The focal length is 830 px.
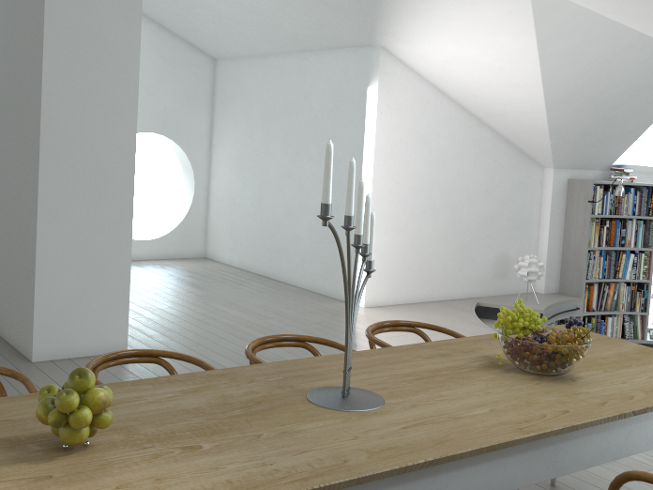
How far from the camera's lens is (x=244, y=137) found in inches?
402

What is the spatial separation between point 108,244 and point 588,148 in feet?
18.9

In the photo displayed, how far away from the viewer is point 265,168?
9.84 m

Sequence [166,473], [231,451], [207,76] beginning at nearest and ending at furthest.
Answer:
1. [166,473]
2. [231,451]
3. [207,76]

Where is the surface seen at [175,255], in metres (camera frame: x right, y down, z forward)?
(-1.96, 0.14, 10.81)

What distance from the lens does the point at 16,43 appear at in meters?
6.02

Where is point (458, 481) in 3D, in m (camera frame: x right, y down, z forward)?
(0.39, 0.69, 2.49)

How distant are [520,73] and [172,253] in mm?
5270

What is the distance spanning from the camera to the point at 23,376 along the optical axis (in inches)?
124

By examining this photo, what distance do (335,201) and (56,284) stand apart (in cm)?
361

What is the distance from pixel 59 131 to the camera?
5.68m

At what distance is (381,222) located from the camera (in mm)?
8401

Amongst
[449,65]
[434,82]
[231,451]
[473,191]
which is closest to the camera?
[231,451]

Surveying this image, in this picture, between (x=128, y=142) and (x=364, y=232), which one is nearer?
(x=364, y=232)

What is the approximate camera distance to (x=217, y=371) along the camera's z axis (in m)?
3.07

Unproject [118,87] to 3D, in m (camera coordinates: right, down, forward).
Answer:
(-1.49, -1.13, 5.89)

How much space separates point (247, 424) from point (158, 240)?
328 inches

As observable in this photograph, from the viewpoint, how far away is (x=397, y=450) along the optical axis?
241cm

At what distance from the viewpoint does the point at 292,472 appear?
2201 millimetres

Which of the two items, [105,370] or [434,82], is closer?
[105,370]

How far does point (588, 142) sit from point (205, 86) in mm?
4818

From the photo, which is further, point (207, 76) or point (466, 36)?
point (207, 76)

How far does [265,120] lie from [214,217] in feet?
5.58
